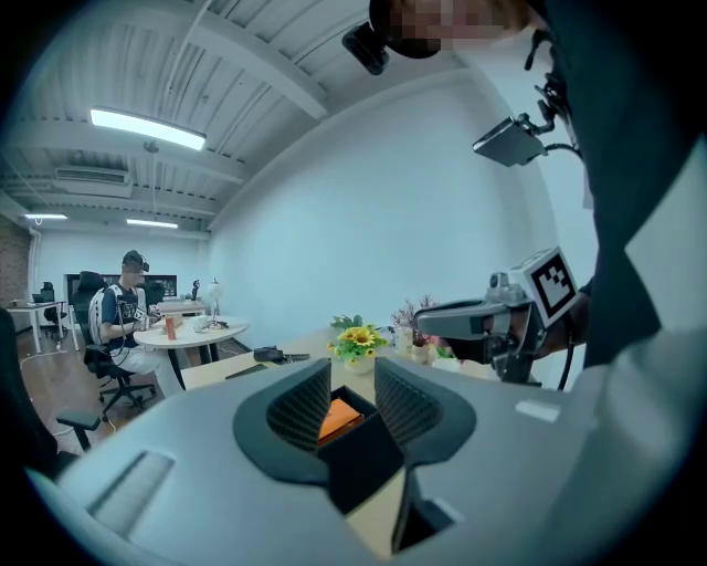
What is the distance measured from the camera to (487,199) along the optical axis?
0.749m

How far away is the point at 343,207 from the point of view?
1.291m

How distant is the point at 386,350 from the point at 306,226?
129.8cm

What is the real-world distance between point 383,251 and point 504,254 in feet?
2.419

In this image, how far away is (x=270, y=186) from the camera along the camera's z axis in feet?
6.236

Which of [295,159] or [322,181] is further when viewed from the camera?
[295,159]

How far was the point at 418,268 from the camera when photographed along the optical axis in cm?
100.2

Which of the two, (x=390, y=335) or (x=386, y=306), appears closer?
(x=390, y=335)

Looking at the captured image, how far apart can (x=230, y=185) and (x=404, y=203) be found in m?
3.339

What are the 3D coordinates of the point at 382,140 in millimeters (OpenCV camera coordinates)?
(232, -1086, 1067)

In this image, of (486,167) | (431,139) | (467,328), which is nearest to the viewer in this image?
(467,328)

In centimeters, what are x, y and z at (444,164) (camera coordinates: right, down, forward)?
(58.4, -74.0, 85.8)

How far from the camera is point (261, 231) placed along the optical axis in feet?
6.571

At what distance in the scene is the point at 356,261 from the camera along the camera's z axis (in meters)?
1.243

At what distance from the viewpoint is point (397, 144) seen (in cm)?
101.2

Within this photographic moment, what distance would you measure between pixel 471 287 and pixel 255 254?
241.0 centimetres

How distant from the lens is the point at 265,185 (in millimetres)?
1967
